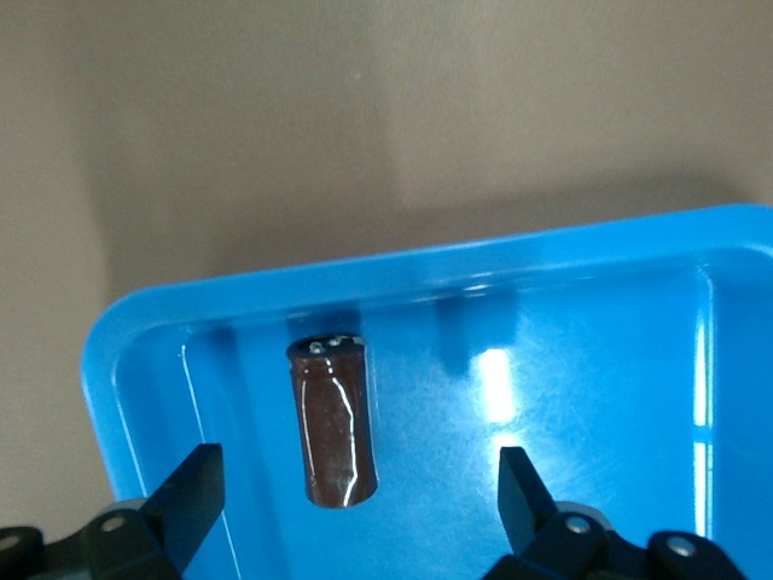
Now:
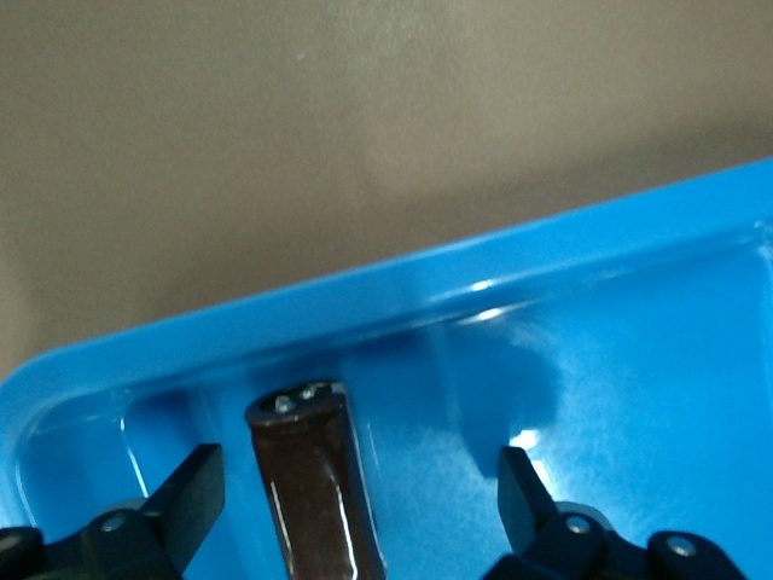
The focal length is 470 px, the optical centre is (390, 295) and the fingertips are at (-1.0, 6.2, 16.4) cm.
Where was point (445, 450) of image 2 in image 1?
[433, 398]
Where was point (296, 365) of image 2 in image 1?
[325, 319]
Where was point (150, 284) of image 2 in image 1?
[216, 243]
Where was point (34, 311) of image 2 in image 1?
[119, 253]
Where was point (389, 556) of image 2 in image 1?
[380, 474]
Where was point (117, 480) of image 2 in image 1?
[178, 394]
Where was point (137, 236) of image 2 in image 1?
[209, 204]
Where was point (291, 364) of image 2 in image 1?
[321, 318]
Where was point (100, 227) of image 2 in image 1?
[181, 194]
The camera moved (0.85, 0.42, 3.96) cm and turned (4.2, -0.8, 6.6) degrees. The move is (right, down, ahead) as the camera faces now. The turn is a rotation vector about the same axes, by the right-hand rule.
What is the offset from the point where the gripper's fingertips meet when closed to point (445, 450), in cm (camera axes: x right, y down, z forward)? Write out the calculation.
Same point in image 1: (433, 398)
Lens distortion: small
Corrected for the turn = (433, 398) rotated by (-4.2, 0.8, -6.6) degrees = (454, 429)
Disparity in y = 429 - 450 = -21 px
Pixels from centre = 429 - 295 = 134 px
Depth = (focal length * move down - pixels from centre * move ahead) / disparity = (470 * 0.42 - 134 * 3.96) / (-21) = (197.4 - 530.64) / (-21) = -333.24 / (-21) = 15.9 cm
Right of the camera = (x - centre x) * depth / focal length = (445 - 390) * 15.9 / 470 = 1.9 cm
Down from the camera = (y - centre y) * depth / focal length = (450 - 295) * 15.9 / 470 = 5.2 cm
Offset = (right, down, depth) - fingertips = (1.9, 5.2, 15.9) - (-1.0, 6.2, 16.4) = (2.9, -1.0, -0.5) cm
Between the fingers? maybe
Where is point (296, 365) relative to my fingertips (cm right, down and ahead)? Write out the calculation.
Same point in image 1: (325, 319)
Lens distortion: small
Corrected for the turn = (325, 319) rotated by (-4.2, 0.8, -6.6) degrees = (336, 361)
Disparity in x = 336 - 296 = 40 px
Pixels from centre = 336 - 390 = -54 px
Depth = (focal length * move right - pixels from centre * move ahead) / disparity = (470 * 0.85 - (-54) * 3.96) / 40 = (399.5 - (-213.84)) / 40 = 613.34 / 40 = 15.3 cm
Right of the camera = (x - centre x) * depth / focal length = (296 - 390) * 15.3 / 470 = -3.1 cm
Down from the camera = (y - centre y) * depth / focal length = (365 - 295) * 15.3 / 470 = 2.3 cm
Offset = (right, down, depth) - fingertips = (-3.1, 2.3, 15.3) - (-1.0, 6.2, 16.4) = (-2.1, -3.9, -1.1) cm
Between the fingers? no
